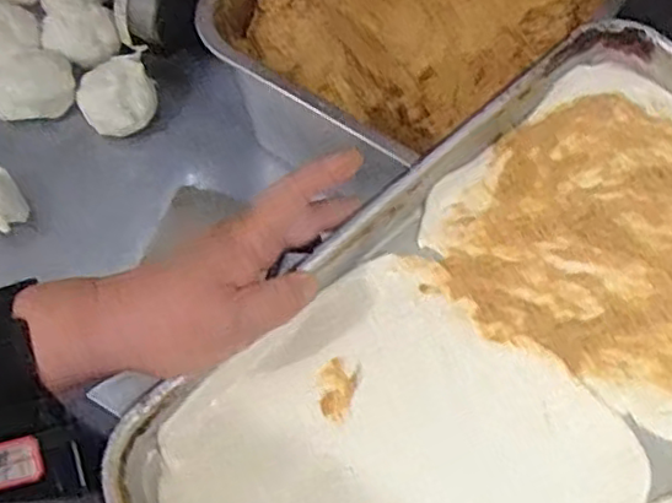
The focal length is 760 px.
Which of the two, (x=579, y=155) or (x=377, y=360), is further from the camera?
(x=579, y=155)

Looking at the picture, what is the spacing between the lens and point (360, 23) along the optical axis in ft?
2.105

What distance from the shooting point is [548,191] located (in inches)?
16.99

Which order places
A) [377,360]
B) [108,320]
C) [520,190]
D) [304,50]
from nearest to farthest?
[108,320], [377,360], [520,190], [304,50]

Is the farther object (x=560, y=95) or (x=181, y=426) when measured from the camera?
(x=560, y=95)

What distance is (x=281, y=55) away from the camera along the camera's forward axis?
1.987 feet

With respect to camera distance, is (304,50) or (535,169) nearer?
(535,169)

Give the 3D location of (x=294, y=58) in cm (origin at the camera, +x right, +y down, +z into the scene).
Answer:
(-3.2, -15.2, 60.4)

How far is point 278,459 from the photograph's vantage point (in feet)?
1.211

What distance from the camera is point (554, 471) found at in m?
0.362

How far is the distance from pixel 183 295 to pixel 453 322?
139 mm

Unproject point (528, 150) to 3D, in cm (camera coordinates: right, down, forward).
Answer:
(11.5, -6.0, 44.7)

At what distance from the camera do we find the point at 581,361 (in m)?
0.383

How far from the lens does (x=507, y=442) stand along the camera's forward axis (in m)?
0.370

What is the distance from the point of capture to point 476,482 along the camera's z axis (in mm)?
363

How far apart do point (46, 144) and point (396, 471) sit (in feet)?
2.072

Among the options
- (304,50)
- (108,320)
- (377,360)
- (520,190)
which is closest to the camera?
(108,320)

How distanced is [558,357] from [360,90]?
1.019 ft

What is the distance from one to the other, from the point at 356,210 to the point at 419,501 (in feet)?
0.501

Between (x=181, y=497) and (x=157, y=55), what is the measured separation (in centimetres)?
48.7

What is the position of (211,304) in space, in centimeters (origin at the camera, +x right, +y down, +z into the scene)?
(-5.6, 2.4, 34.8)

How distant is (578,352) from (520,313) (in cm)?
3.6

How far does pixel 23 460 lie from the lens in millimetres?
351
